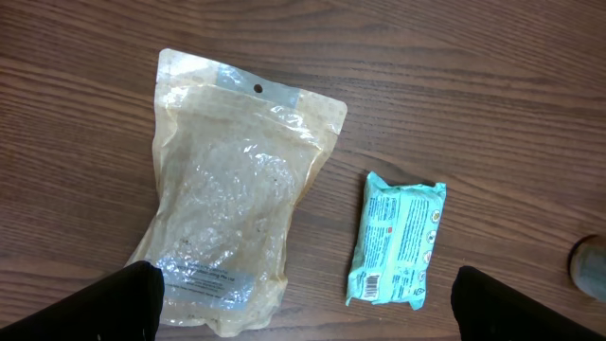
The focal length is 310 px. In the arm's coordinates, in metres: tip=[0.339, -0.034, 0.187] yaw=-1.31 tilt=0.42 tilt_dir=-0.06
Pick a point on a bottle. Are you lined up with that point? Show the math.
Bottle: pixel (588, 254)
Where the gripper would land: (274, 201)
Error right in the image ≈ 0.325 m
Error up in the image ≈ -0.062 m
Image right, in the arm's axes = (cos(yaw), sin(yaw)) = (cos(-1.31), sin(-1.31)) = (0.258, -0.966)
Image up, in the arm's axes = (-sin(yaw), cos(yaw)) = (0.966, 0.258)
Move = error right × image right + error up × image up = 0.325 × (0.258, -0.966) + (-0.062) × (0.966, 0.258) = (0.024, -0.330) m
New position = tip + move = (0.339, -0.034) + (0.024, -0.330) = (0.363, -0.364) m
Length of the move = √(0.024² + (-0.330)²) = 0.331 m
Lined up (within 0.02 m)? 0.331 ≥ 0.02, so no
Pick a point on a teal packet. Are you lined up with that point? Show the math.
Teal packet: pixel (402, 207)
Where the gripper would land: (274, 201)
Error right in the image ≈ 0.115 m
Error up in the image ≈ -0.008 m
Image right, in the arm's axes = (cos(yaw), sin(yaw)) = (cos(-1.31), sin(-1.31)) = (0.258, -0.966)
Image up, in the arm's axes = (-sin(yaw), cos(yaw)) = (0.966, 0.258)
Move = error right × image right + error up × image up = 0.115 × (0.258, -0.966) + (-0.008) × (0.966, 0.258) = (0.022, -0.113) m
New position = tip + move = (0.339, -0.034) + (0.022, -0.113) = (0.361, -0.147) m
Length of the move = √(0.022² + (-0.113)²) = 0.115 m
Lined up (within 0.02 m)? 0.115 ≥ 0.02, so no
